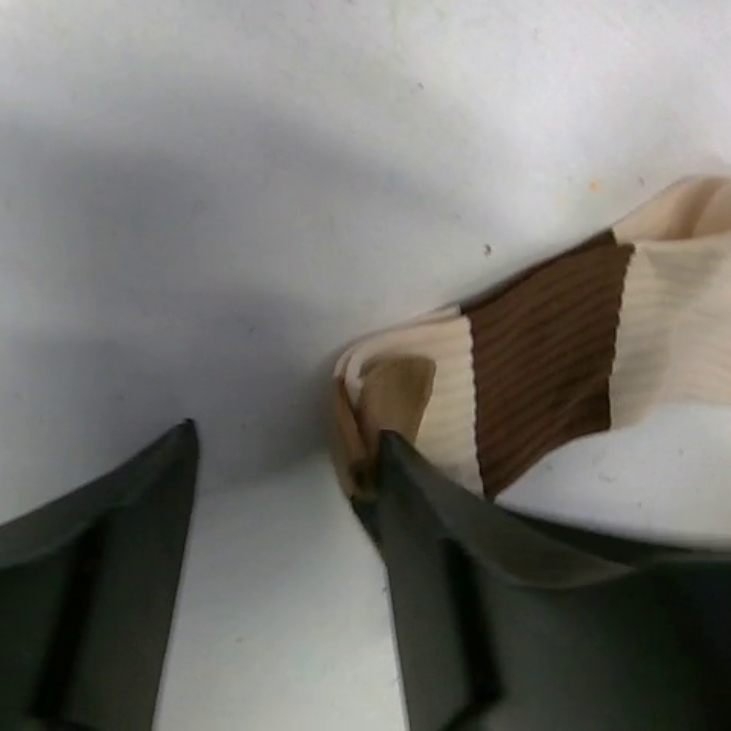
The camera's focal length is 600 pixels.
fingertip-to-sock seen at (x=675, y=305) lateral offset - 0.132 meters to the right.
the sock seen at (x=675, y=305) along-axis distance ahead of gripper - 0.069 meters.
